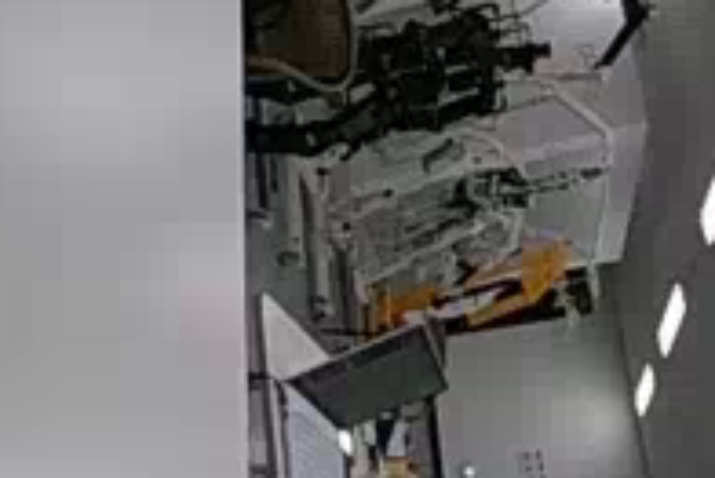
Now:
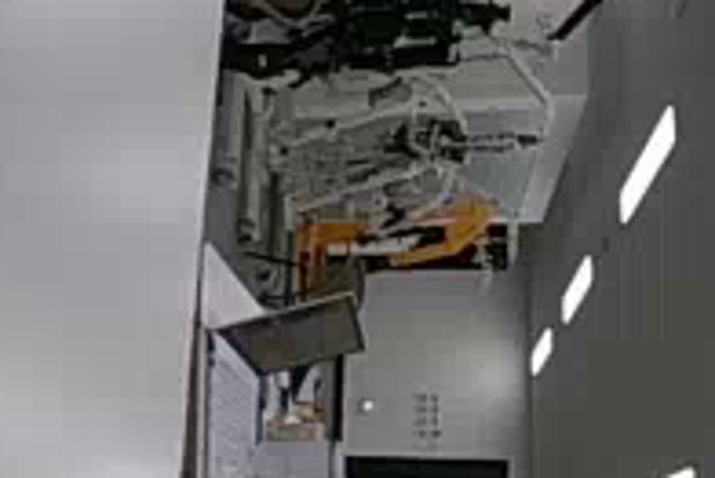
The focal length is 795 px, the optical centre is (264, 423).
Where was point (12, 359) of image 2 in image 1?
[11, 349]
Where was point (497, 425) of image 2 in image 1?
[610, 473]
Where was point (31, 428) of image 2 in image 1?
[44, 431]
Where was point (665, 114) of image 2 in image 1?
out of view
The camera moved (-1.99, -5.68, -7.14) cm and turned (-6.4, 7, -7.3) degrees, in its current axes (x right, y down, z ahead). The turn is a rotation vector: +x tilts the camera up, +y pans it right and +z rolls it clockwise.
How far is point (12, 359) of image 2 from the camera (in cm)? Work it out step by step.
In image 1: (11, 349)
Lens distortion: small
With the camera's turn undone = (11, 349) rotated by (6.4, -7, 7.3) degrees = (-89, 212)
Parallax in y = 212 - 359 = -147 px
Pixels from centre = 212 - 423 = -211 px
Depth = (focal length · move down - pixels from centre · move ahead) / parallax = (795 · (-5.68) - (-211) · (-7.14)) / (-147) = (-4515.6 - 1506.54) / (-147) = -6022.14 / (-147) = 41.0 cm
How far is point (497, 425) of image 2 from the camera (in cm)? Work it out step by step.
In image 1: (610, 473)
Lens distortion: small
With the camera's turn undone = (610, 473) rotated by (6.4, -7, 7.3) degrees = (496, 420)
Parallax in y = 420 - 425 = -5 px, too small to triangulate
Depth ≈ 710.8 cm
